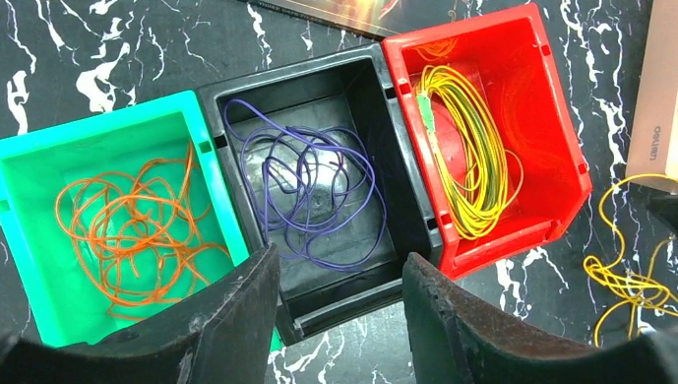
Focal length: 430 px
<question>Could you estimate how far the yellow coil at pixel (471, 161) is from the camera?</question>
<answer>Approximately 363 mm.</answer>
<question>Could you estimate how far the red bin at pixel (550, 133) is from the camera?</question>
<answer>Approximately 314 mm.</answer>
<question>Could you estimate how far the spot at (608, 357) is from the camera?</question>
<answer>Approximately 38 mm.</answer>
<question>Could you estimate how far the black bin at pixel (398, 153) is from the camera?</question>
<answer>Approximately 282 mm.</answer>
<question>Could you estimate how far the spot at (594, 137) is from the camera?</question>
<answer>Approximately 395 mm.</answer>
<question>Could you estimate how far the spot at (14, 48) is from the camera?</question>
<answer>Approximately 308 mm.</answer>
